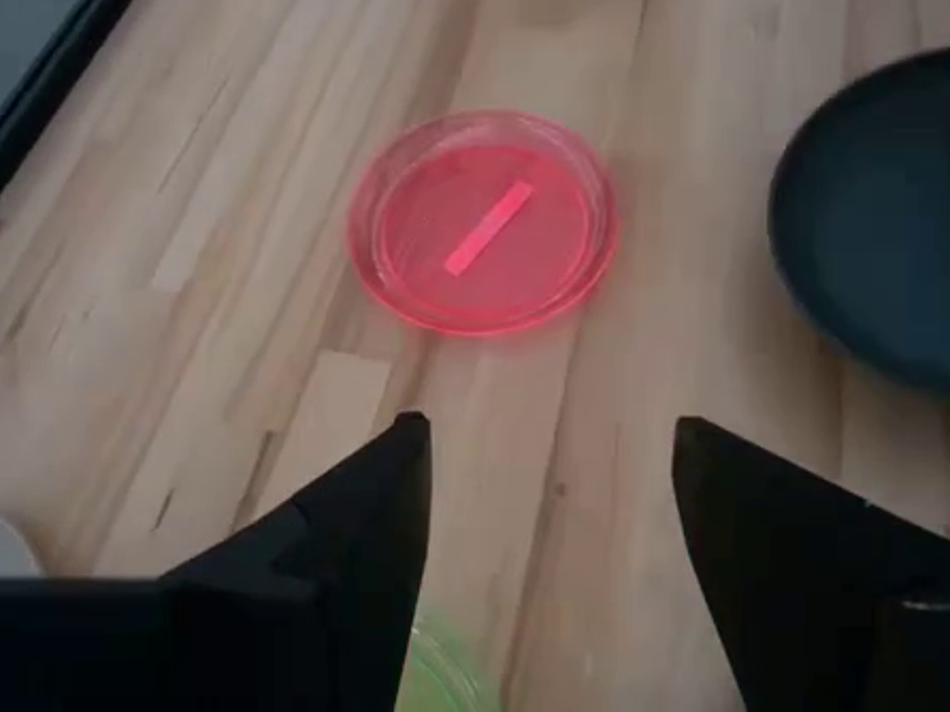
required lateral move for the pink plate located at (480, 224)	Left.
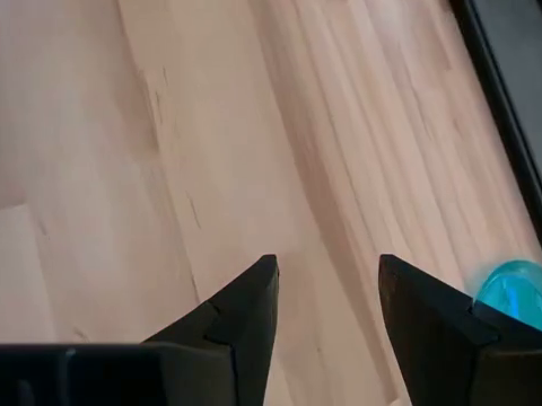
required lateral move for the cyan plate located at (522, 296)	Right.
